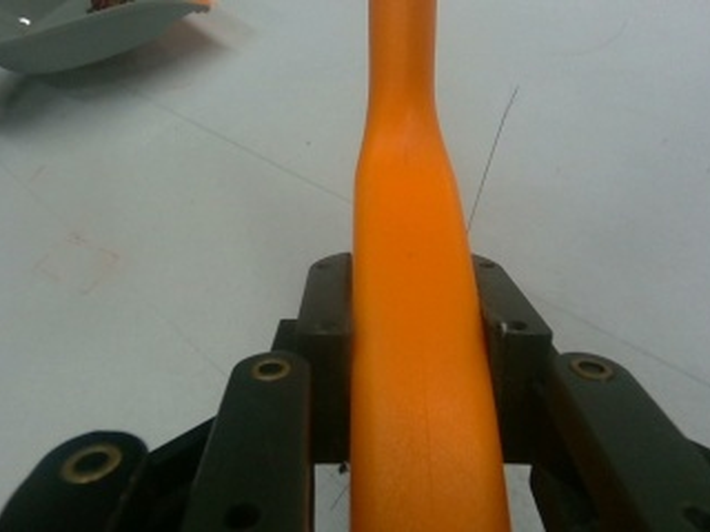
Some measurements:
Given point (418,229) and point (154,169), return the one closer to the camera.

Point (418,229)

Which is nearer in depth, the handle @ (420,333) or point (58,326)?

The handle @ (420,333)

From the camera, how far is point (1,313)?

9.0 inches

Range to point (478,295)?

3.5 inches

